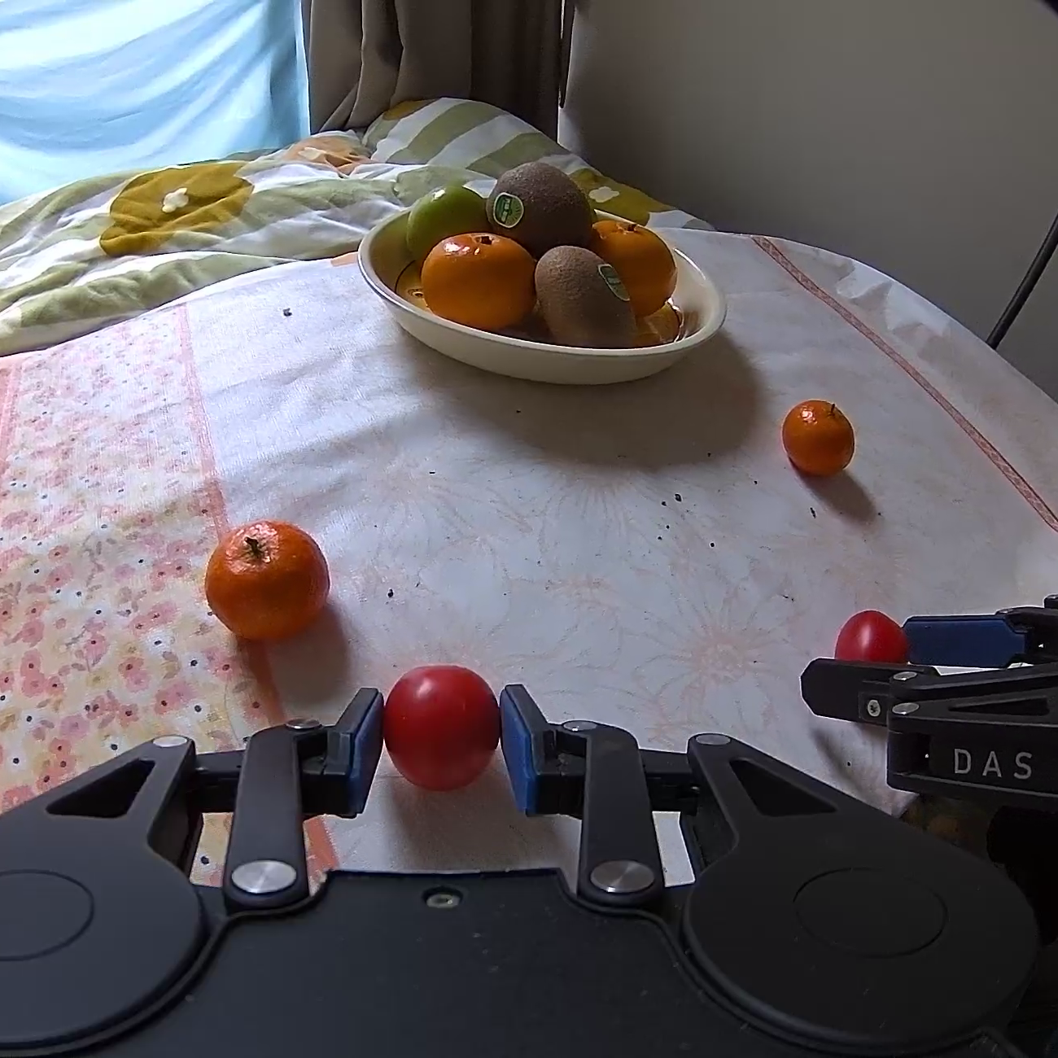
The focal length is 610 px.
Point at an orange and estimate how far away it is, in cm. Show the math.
Location: (264, 578)
Edges: (205, 580), (329, 580)
Span in pixels = 329 - 205 = 124 px
Real span: about 3.9 cm
Distance = focal length * real span / span in pixels = 610 * 3.9 / 124 = 19.2 cm
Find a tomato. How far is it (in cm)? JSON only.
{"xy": [441, 714], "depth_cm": 14.2}
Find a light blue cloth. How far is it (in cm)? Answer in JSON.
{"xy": [192, 93], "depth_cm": 102.0}
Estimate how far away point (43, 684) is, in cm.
17.8
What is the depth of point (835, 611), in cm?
20.8
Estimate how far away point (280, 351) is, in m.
0.29
